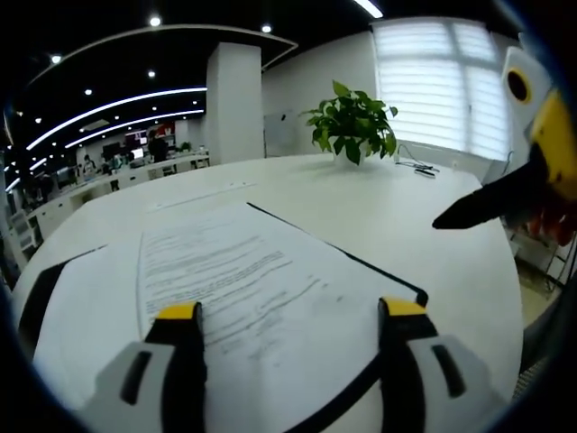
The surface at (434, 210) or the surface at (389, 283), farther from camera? I'd go with the surface at (434, 210).
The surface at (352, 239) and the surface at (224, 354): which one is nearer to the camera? The surface at (224, 354) is nearer the lens.
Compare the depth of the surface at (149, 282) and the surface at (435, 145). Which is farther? The surface at (435, 145) is more distant.
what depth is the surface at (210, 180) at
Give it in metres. It's 0.572 meters away.
